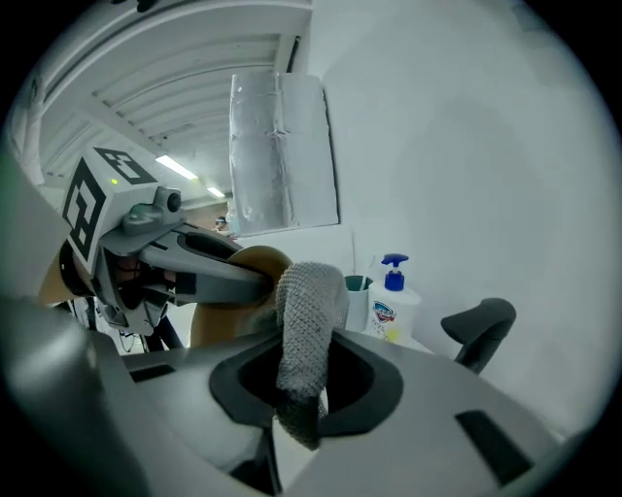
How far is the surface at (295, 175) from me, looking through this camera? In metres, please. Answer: 0.474 metres.
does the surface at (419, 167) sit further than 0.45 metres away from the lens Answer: No.
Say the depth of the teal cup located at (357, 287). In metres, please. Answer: 0.337 metres.
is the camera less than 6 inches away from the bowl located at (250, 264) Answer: Yes.
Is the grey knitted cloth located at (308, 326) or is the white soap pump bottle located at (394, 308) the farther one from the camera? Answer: The white soap pump bottle.
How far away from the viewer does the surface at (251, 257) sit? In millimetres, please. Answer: 112 millimetres.
